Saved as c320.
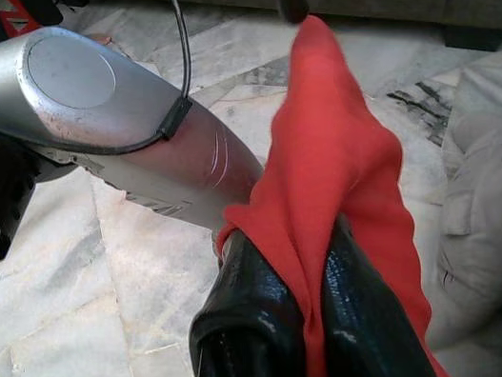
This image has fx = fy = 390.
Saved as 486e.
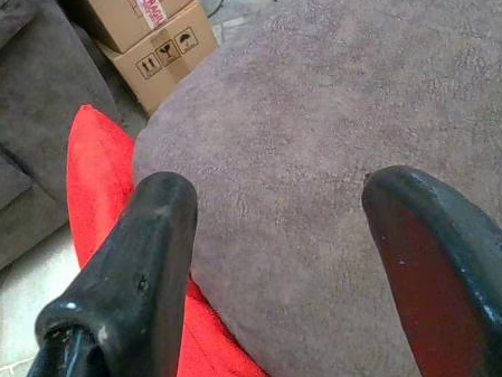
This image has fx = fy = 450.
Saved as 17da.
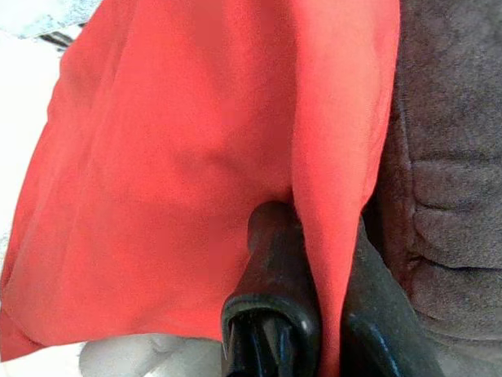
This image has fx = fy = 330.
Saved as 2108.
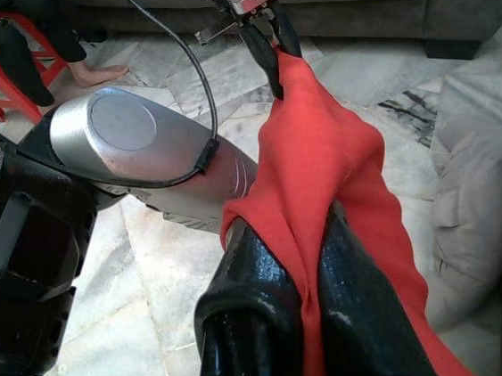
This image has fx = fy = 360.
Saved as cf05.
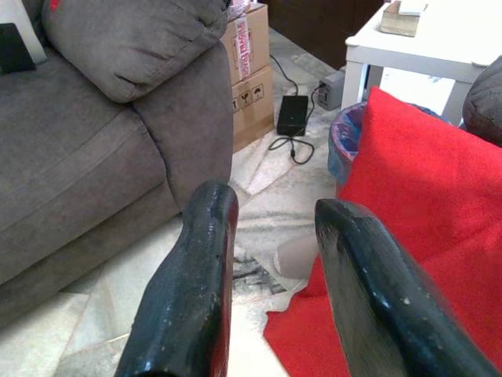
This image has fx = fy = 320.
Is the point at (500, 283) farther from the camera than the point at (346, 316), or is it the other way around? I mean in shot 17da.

point at (500, 283)

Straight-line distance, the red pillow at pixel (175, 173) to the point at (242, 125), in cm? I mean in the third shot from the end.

3.0

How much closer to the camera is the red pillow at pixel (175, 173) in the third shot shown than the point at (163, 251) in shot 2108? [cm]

91.3

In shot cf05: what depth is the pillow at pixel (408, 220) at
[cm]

36.3

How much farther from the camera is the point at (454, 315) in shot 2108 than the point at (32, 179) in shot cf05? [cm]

13.3

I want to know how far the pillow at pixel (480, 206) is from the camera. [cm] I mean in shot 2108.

62.4

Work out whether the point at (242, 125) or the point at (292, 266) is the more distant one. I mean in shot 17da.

point at (242, 125)

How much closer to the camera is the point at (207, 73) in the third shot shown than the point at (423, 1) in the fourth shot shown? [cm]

82.2

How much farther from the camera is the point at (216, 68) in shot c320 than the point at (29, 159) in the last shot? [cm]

68.4

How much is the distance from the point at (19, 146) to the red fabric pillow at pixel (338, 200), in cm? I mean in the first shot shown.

21.8

